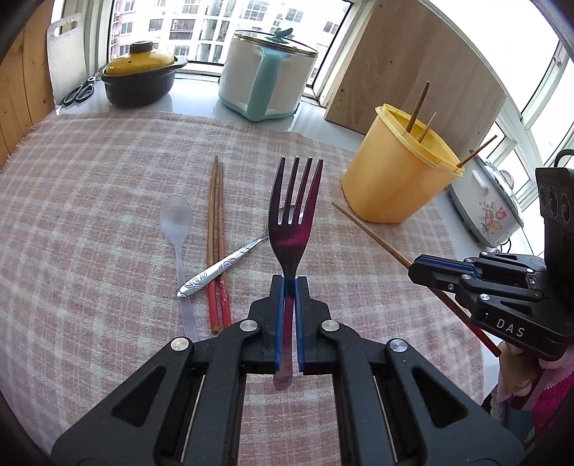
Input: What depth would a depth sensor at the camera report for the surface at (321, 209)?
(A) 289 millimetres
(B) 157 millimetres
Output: (A)
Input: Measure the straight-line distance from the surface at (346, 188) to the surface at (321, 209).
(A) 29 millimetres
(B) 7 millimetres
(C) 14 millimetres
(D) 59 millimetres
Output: (D)
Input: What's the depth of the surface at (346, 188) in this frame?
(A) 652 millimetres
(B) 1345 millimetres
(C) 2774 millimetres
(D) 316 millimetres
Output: (D)
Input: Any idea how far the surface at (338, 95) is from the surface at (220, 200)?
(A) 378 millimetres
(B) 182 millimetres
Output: (A)
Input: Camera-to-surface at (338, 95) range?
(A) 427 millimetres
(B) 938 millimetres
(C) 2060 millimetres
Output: (A)
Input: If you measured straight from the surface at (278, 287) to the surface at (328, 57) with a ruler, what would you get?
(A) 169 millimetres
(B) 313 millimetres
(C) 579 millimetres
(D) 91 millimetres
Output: (C)
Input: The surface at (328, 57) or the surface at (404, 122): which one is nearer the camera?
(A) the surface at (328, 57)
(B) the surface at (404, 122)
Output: (B)
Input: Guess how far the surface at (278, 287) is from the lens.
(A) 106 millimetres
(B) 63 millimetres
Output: (A)
